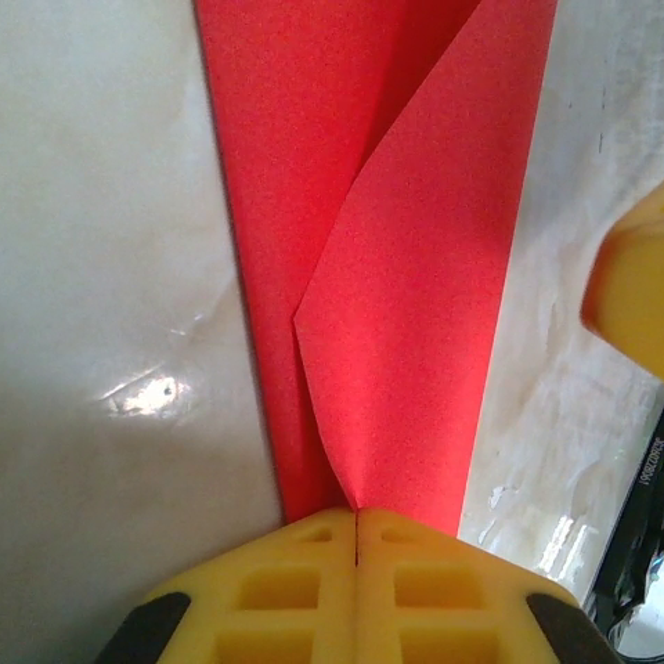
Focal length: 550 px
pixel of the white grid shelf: not in the image
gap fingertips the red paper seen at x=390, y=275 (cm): 4.5
